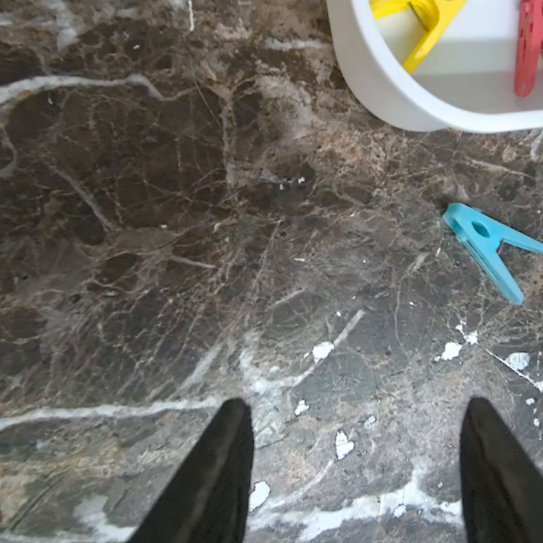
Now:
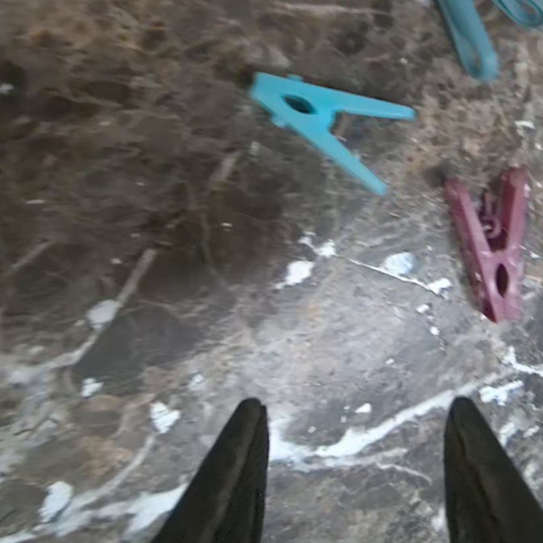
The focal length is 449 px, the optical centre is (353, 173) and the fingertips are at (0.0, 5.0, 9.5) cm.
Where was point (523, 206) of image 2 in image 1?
out of view
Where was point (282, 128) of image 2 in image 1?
[460, 242]
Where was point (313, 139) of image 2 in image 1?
[484, 255]
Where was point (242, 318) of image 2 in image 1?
[409, 378]
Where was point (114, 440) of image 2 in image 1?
[306, 456]
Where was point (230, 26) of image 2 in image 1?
[437, 167]
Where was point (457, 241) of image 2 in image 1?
out of view
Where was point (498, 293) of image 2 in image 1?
out of view
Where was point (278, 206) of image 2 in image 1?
[446, 297]
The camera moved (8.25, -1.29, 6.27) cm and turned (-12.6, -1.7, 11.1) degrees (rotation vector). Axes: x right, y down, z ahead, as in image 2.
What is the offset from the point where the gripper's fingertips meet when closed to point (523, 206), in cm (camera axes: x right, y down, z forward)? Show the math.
Same point in image 1: out of view, so can't triangulate
Depth ≈ 17.0 cm
Right of the camera = (x − centre x) × depth / focal length = (523 − 353) × 17.0 / 449 = 6.4 cm
Down from the camera = (y − centre y) × depth / focal length = (206 − 173) × 17.0 / 449 = 1.2 cm
Offset = (right, down, depth) − fingertips = (6.4, 1.2, 17.0) − (0.0, 5.0, 9.5) = (6.4, -3.8, 7.5) cm
Between the fingers? no
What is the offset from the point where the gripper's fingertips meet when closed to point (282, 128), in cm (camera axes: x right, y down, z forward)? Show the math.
Same point in image 1: (460, 242)
Lens distortion: small
With the camera's turn undone = (460, 242) rotated by (12.6, 1.7, -11.1) degrees = (475, 120)
Disparity in x = 475 − 282 = 193 px
Pixels from centre = 475 − 353 = 122 px
Depth = (focal length × move right − pixels from centre × move ahead) / disparity = (449 × 8.25 − 122 × 6.27) / 193 = (3704.25 − 764.94) / 193 = 2939.31 / 193 = 15.2 cm
Right of the camera = (x − centre x) × depth / focal length = (282 − 353) × 15.2 / 449 = -2.4 cm
Down from the camera = (y − centre y) × depth / focal length = (128 − 173) × 15.2 / 449 = -1.5 cm
Offset = (right, down, depth) − fingertips = (-2.4, -1.5, 15.2) − (0.0, 5.0, 9.5) = (-2.4, -6.5, 5.7) cm
Between the fingers? no
